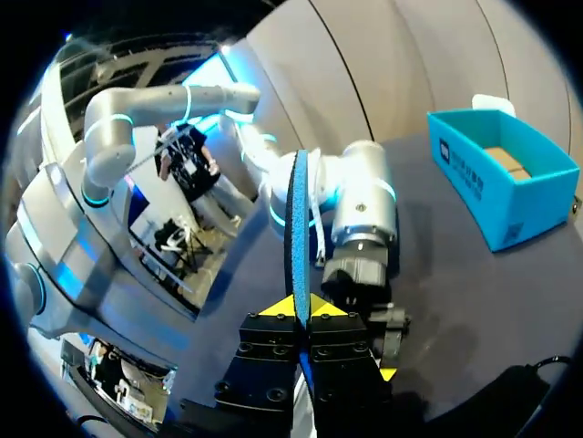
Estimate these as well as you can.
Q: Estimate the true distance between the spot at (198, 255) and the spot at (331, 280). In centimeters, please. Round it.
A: Close to 262cm.
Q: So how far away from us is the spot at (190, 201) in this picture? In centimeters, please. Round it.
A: It's 152cm away.
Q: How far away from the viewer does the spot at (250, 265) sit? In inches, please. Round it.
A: Approximately 18in.
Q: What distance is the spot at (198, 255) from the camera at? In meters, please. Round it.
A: Roughly 2.31m from the viewpoint.
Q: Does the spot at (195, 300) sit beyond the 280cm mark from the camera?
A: no
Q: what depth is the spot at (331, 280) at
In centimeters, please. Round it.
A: 17cm from the camera.
